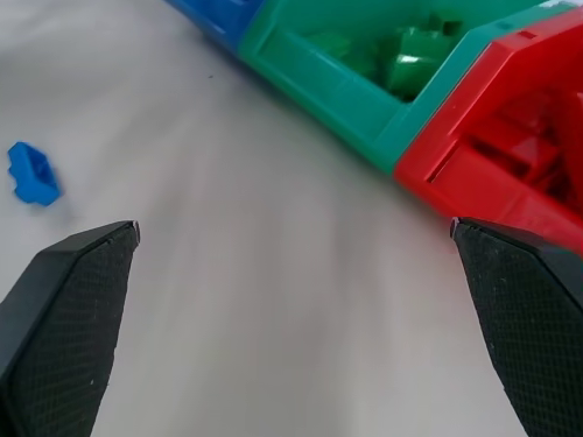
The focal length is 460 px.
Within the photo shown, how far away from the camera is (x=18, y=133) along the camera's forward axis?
0.790 feet

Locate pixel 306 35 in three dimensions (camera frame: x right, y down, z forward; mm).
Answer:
(9, -108, 267)

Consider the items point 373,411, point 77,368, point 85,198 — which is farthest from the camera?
point 85,198

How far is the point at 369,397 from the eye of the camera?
15.6 centimetres

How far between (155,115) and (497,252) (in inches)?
8.51

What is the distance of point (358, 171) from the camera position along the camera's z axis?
0.230 m

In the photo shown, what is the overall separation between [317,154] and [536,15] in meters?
0.118

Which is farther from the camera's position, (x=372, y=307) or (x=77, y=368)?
(x=372, y=307)

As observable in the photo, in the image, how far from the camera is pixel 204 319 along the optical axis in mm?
172

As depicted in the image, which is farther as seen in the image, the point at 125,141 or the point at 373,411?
the point at 125,141

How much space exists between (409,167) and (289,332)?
0.284ft

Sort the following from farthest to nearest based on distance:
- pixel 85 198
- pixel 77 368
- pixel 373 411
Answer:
pixel 85 198 > pixel 373 411 > pixel 77 368

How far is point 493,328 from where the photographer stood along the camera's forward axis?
0.088 metres

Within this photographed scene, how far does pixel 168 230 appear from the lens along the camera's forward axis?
200 millimetres

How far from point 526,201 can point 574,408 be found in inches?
5.02

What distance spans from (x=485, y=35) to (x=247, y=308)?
146 mm

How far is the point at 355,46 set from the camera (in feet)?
0.965

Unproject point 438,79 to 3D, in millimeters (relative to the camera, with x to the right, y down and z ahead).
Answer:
(62, -59, 194)

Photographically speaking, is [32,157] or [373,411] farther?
[32,157]

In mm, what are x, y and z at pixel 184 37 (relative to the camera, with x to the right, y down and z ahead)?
(-77, -130, 323)

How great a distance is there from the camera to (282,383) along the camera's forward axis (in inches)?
6.21

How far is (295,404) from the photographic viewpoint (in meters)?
0.153

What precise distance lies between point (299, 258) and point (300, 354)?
4.2cm
